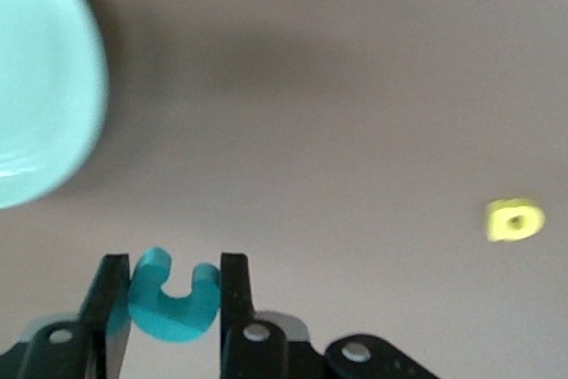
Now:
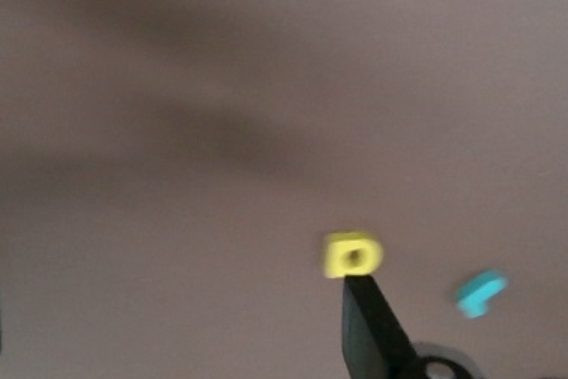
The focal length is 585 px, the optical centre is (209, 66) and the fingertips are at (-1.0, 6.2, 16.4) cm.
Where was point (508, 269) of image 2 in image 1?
out of view
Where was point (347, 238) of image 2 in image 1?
[508, 206]
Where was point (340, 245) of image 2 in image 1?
[502, 213]
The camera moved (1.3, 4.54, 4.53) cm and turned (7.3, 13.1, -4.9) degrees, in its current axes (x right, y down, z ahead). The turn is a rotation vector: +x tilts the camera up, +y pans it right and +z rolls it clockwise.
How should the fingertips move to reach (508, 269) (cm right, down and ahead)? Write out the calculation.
Match in image 1: out of view, so can't triangulate
Depth ≈ 31.9 cm
Right of the camera ≈ 16.5 cm
Down from the camera ≈ 11.2 cm
Offset = (right, down, depth) - fingertips = (16.5, 11.2, 31.9) - (-1.0, 6.2, 16.4) = (17.5, 5.0, 15.5) cm
Between the fingers? no
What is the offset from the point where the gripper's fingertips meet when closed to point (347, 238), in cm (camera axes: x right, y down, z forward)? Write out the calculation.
Match in image 1: (508, 206)
Lens distortion: small
With the camera's turn undone = (508, 206) rotated by (-7.3, -13.1, 4.9) degrees = (348, 291)
Shift in y = 291 - 238 = 53 px
Pixels from centre = 291 - 66 = 225 px
Depth = (focal length * move down - pixels from centre * move ahead) / shift = (585 * 4.54 - 225 * 4.53) / 53 = (2655.9 - 1019.25) / 53 = 1636.65 / 53 = 30.9 cm
Right of the camera = (x - centre x) * depth / focal length = (347 - 209) * 30.9 / 585 = 7.3 cm
Down from the camera = (y - centre y) * depth / focal length = (238 - 66) * 30.9 / 585 = 9.1 cm
Offset = (right, down, depth) - fingertips = (7.3, 9.1, 30.9) - (-1.0, 6.2, 16.4) = (8.3, 2.9, 14.5) cm
Between the fingers? no
